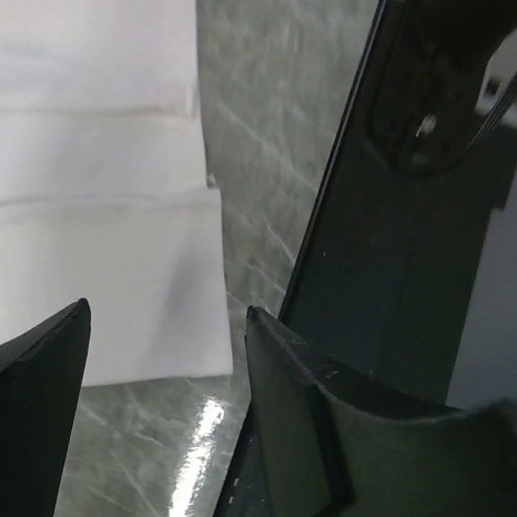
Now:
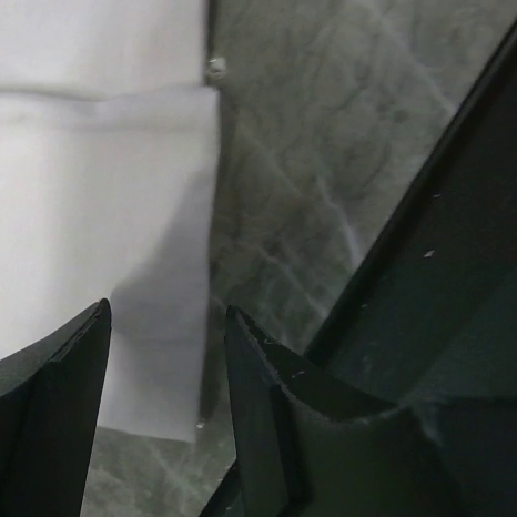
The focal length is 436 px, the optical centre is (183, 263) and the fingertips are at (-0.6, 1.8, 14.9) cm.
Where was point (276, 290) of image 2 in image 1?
[258, 283]
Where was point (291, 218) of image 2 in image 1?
[258, 245]
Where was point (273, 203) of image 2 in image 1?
[248, 239]
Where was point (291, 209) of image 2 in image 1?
[257, 241]
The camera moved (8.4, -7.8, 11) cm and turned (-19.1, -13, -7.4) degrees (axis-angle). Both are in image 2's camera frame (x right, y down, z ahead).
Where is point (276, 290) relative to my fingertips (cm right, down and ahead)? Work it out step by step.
In image 1: (258, 283)
Lens distortion: small
Corrected for the turn = (258, 283) rotated by (19.1, 13, 7.4) degrees = (378, 148)
Disparity in y = 148 - 290 = -142 px
Pixels from centre = 148 - 263 = -115 px
Depth = (focal length × move down - pixels from centre × move ahead) / disparity = (436 × (-7.8) - (-115) × 11) / (-142) = (-3400.8 - (-1265)) / (-142) = -2135.8 / (-142) = 15.0 cm
Right of the camera = (x - centre x) × depth / focal length = (276 - 183) × 15.0 / 436 = 3.2 cm
Down from the camera = (y - centre y) × depth / focal length = (290 - 263) × 15.0 / 436 = 0.9 cm
From the fingertips = (right, down, depth) - fingertips = (3.2, 0.9, 15.0) - (-0.6, 1.8, 14.9) = (3.8, -0.9, 0.1) cm
Between the fingers? maybe
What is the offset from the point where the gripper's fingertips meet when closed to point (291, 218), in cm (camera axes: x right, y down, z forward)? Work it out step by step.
In image 1: (258, 245)
Lens distortion: small
Corrected for the turn = (258, 245) rotated by (19.1, 13, 7.4) degrees = (389, 103)
Disparity in y = 103 - 218 = -115 px
Pixels from centre = 103 - 263 = -160 px
Depth = (focal length × move down - pixels from centre × move ahead) / disparity = (436 × (-7.8) - (-160) × 11) / (-115) = (-3400.8 - (-1760)) / (-115) = -1640.8 / (-115) = 14.3 cm
Right of the camera = (x - centre x) × depth / focal length = (291 - 183) × 14.3 / 436 = 3.5 cm
Down from the camera = (y - centre y) × depth / focal length = (218 - 263) × 14.3 / 436 = -1.5 cm
From the fingertips = (right, down, depth) - fingertips = (3.5, -1.5, 14.3) - (-0.6, 1.8, 14.9) = (4.1, -3.3, -0.6) cm
Between the fingers? no
